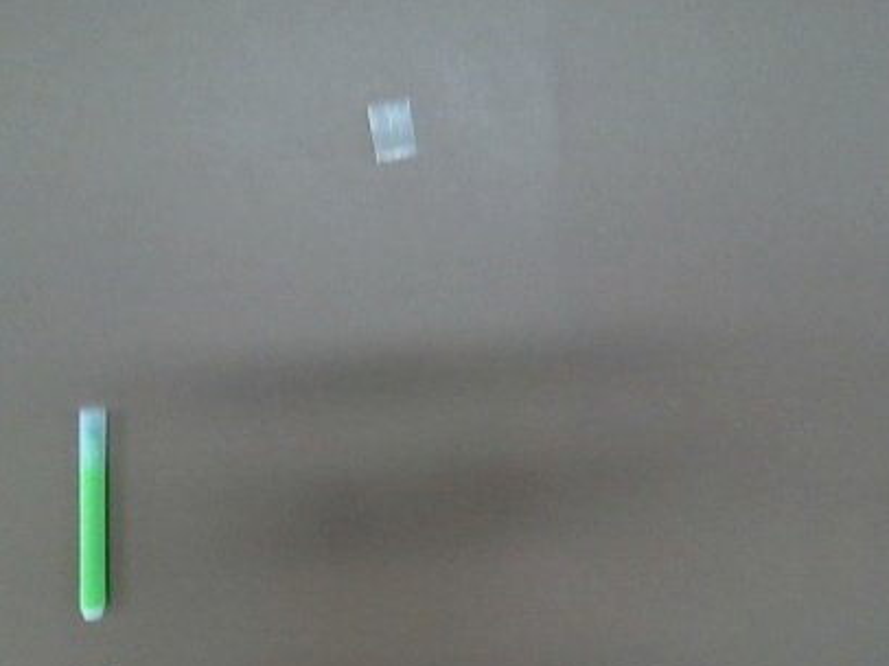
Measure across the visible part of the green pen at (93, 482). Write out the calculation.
True size ≈ 13.8 cm
Edge pixels: (93, 406), (93, 621)
Apparent size = 621 − 406 = 215 px
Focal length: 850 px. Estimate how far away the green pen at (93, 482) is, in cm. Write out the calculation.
Depth = focal length × true size / apparent size = 850 × 13.8 / 215 = 54.6 cm
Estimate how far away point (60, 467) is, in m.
0.516
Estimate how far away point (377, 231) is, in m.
0.488
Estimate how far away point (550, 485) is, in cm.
51.7
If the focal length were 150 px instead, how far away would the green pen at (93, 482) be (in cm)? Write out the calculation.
Depth = focal length × true size / apparent size = 150 × 13.8 / 215 = 9.6 cm
